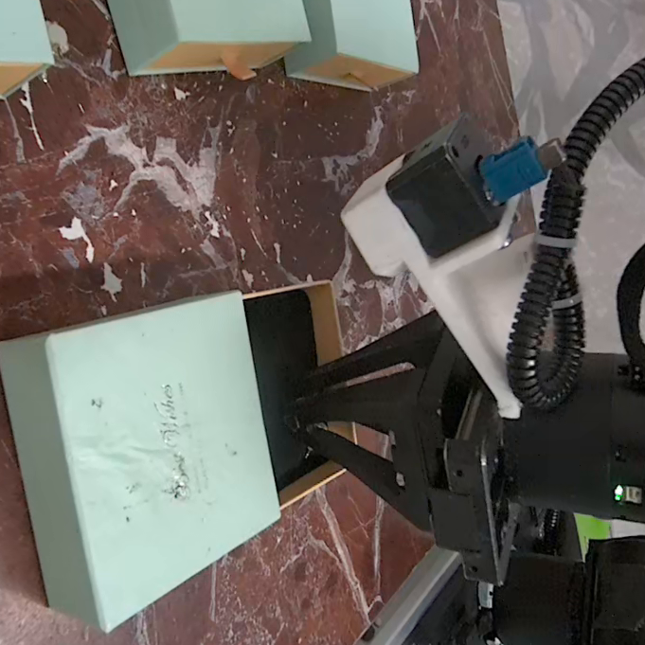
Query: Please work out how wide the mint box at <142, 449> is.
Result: about 9.6 centimeters
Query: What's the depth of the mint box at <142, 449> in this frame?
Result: about 21.8 centimeters
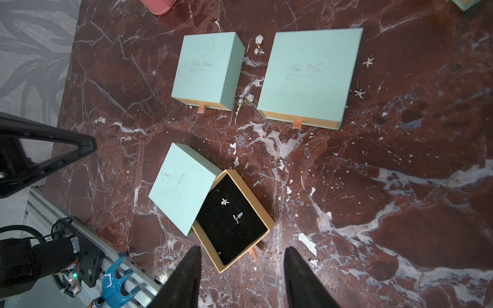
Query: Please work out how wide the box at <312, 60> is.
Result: about 9.1 centimeters
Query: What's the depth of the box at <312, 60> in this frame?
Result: about 18.8 centimeters
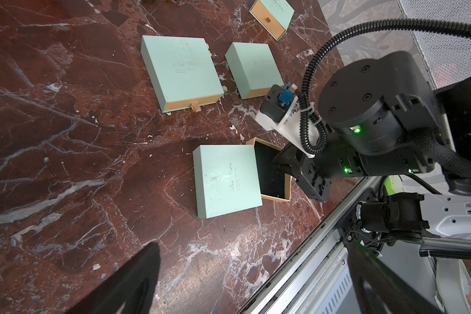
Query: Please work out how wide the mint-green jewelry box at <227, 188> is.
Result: about 9.5 centimeters
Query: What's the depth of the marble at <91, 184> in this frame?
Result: about 21.5 centimeters
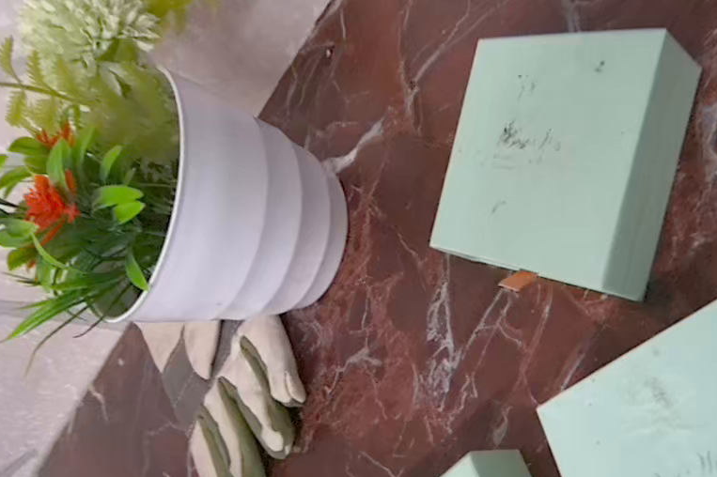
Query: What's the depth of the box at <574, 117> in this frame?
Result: about 25.0 centimeters
